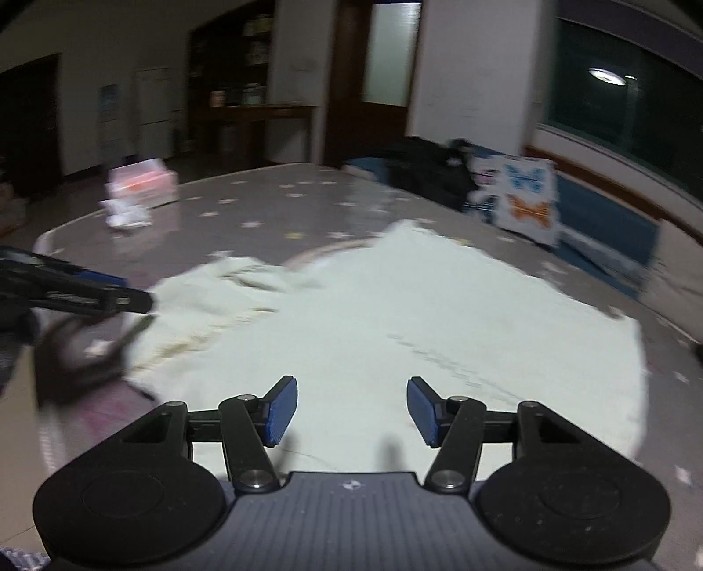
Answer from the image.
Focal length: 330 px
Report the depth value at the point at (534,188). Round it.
around 1.4 m
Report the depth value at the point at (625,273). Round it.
around 1.3 m
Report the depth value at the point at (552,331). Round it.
around 0.3 m
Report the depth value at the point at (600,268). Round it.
around 1.3 m
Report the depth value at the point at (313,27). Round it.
around 2.1 m
